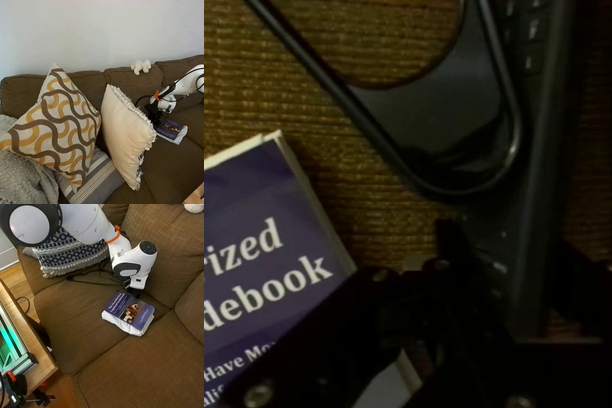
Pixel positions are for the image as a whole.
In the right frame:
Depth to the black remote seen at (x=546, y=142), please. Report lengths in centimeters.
Around 11.6 cm.
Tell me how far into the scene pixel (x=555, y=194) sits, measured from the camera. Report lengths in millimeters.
Close to 120 mm.
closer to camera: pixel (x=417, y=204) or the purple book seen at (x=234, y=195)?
It looks like the purple book seen at (x=234, y=195) is nearer.
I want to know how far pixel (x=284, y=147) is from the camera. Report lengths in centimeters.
14.3 cm.
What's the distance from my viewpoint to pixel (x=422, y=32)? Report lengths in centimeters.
Approximately 15.1 cm.
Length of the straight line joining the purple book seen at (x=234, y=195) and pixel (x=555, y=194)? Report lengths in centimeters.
Approximately 10.4 cm.
